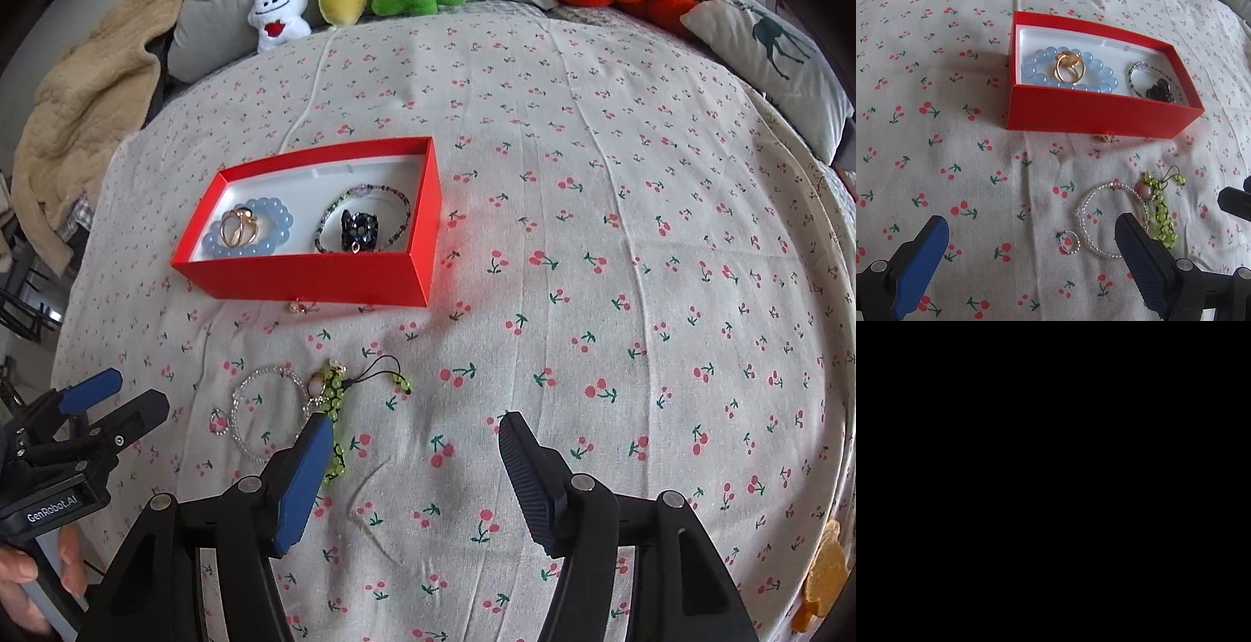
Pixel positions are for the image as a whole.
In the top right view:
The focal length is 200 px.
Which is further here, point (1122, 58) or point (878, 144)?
point (1122, 58)

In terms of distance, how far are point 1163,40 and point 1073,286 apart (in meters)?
0.352

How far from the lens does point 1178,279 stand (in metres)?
0.067

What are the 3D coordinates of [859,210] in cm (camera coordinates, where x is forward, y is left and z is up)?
(13.0, 14.6, -4.1)

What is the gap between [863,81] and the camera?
6.55 inches

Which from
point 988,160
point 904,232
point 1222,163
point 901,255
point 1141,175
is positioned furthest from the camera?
point 1222,163

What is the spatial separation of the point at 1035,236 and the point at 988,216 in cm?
3.7

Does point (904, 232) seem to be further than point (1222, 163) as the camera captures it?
No

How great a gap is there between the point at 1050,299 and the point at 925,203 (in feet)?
0.368

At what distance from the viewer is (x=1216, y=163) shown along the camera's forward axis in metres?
0.236

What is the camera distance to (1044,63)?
0.180 m

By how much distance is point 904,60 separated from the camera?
18.7cm

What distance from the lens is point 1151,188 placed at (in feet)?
0.657

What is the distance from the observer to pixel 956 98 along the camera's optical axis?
18.5cm

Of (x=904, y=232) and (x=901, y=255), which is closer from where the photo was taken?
(x=901, y=255)

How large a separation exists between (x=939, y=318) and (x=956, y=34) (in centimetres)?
26.8

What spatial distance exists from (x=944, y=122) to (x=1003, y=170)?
63 millimetres

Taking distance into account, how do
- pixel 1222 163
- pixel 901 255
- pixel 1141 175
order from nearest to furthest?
pixel 901 255, pixel 1141 175, pixel 1222 163

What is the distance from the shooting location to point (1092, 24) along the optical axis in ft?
0.653

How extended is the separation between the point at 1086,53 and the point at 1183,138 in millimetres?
145

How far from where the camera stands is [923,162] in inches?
6.21

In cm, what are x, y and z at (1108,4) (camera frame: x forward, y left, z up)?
(30.7, -9.5, 24.6)

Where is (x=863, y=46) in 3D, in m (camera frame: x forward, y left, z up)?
(0.183, 0.220, 0.133)
